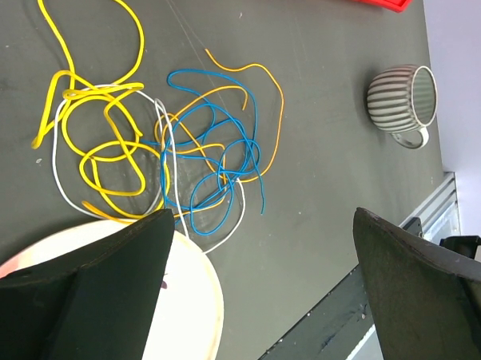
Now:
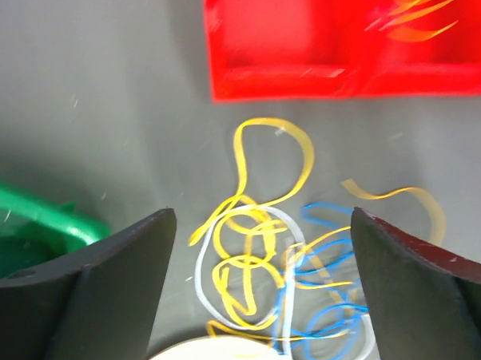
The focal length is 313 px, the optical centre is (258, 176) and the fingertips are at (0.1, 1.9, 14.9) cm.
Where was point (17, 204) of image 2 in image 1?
out of view
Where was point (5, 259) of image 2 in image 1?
out of view
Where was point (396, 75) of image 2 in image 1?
out of view
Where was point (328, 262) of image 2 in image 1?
[198, 134]
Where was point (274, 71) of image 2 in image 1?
out of view
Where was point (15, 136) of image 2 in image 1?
out of view
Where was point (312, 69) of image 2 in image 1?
out of view
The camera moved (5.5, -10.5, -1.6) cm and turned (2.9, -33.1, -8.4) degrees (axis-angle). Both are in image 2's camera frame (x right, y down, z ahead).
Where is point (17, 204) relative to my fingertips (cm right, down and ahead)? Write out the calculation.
Same point in image 1: out of view, so can't triangulate
Estimated depth ≈ 21.2 cm
Right of the camera ≈ -16.6 cm
Down from the camera ≈ 2.0 cm
From the fingertips = (right, down, depth) - fingertips = (-16.6, 2.0, 21.2) - (0.1, 1.9, 14.9) = (-16.7, 0.1, 6.3) cm
If I closed now, would that point be between the fingertips? no
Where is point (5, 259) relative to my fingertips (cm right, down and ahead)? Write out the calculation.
Same point in image 1: out of view, so can't triangulate
Estimated depth ≈ 22.5 cm
Right of the camera ≈ -18.4 cm
Down from the camera ≈ 6.1 cm
From the fingertips = (right, down, depth) - fingertips = (-18.4, 6.1, 22.5) - (0.1, 1.9, 14.9) = (-18.5, 4.2, 7.6) cm
If I closed now, would that point be between the fingertips? no
